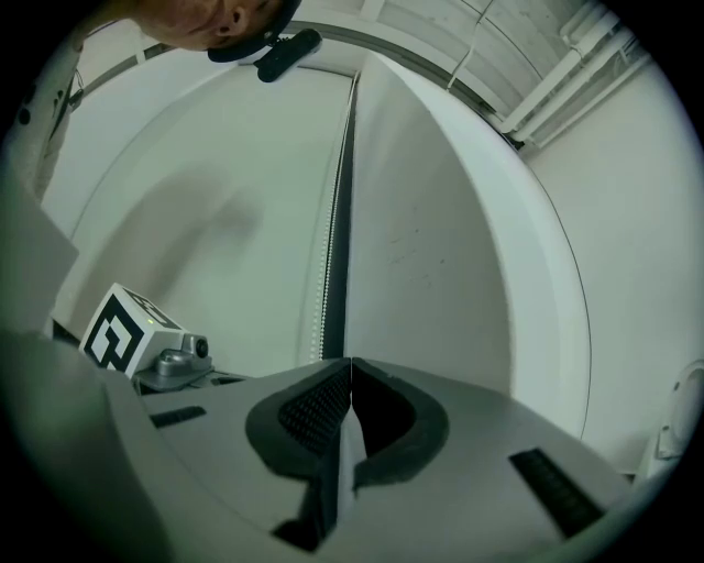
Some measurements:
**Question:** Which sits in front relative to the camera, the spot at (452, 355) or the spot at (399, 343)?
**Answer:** Closer: the spot at (452, 355)

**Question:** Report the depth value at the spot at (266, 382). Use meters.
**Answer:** 0.066 m, roughly.

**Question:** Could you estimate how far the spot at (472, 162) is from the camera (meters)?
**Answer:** Roughly 0.071 m.

